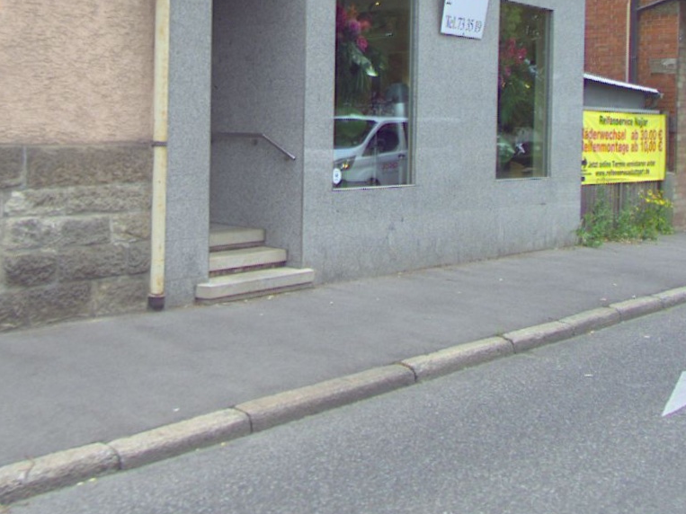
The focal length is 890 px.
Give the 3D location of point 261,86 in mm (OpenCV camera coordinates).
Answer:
(-772, -1554, 8499)

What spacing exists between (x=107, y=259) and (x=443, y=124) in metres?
4.78

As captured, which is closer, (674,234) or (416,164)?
(416,164)

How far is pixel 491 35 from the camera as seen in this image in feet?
35.3

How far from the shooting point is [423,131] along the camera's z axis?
9.77m

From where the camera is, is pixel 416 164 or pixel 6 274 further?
pixel 416 164

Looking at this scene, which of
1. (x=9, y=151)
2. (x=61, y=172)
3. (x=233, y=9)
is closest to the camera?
(x=9, y=151)

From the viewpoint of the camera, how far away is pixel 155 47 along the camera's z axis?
666 centimetres

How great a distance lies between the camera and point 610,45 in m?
16.2

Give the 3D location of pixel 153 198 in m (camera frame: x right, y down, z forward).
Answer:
(-1.45, -0.42, 6.78)

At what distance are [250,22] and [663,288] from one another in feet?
15.7

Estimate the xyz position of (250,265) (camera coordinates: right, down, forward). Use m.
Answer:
(-0.83, 0.08, 8.03)

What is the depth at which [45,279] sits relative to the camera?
609cm

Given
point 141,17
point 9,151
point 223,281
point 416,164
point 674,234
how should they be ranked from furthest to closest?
point 674,234
point 416,164
point 223,281
point 141,17
point 9,151

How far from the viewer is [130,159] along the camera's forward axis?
6548 mm

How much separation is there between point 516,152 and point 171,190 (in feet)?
19.4

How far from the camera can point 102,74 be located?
20.8 feet

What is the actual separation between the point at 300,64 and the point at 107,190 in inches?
100

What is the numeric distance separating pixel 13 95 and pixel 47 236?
98 cm

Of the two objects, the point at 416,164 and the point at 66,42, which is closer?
the point at 66,42

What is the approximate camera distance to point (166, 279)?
697cm

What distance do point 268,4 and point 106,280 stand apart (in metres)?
3.26

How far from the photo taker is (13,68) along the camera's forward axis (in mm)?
5701
